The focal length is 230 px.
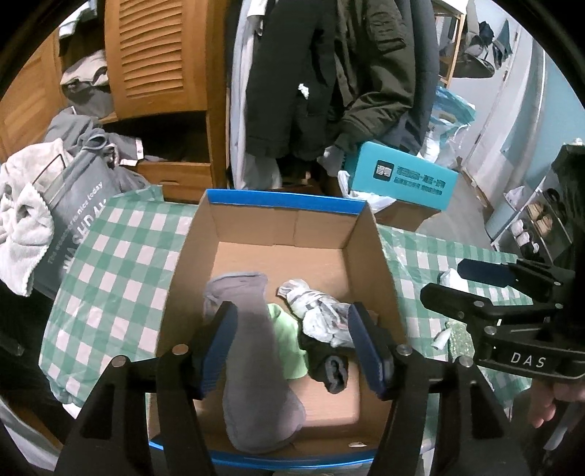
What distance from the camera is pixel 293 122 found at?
0.525 metres

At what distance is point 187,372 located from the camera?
66 millimetres

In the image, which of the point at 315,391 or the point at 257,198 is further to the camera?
the point at 257,198

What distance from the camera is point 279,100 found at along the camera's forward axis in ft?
1.503

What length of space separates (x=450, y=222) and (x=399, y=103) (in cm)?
96.6

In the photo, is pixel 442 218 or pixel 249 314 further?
pixel 442 218

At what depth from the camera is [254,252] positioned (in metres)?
0.362

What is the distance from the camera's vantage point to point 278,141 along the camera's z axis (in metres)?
0.529

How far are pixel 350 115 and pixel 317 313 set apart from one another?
0.491 m

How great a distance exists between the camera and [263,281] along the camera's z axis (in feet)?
0.865

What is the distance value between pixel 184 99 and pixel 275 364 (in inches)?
27.87

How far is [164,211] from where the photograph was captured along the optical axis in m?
0.381

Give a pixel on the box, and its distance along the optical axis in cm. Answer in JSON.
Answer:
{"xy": [369, 238], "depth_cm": 27.8}

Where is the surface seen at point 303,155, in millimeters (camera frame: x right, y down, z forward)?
(33, -251, 579)

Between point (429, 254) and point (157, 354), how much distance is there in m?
0.476

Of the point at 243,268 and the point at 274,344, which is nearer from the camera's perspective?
the point at 274,344

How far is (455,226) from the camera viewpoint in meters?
1.058

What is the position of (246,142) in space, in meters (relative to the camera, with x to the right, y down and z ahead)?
(-0.119, -0.282, 0.549)
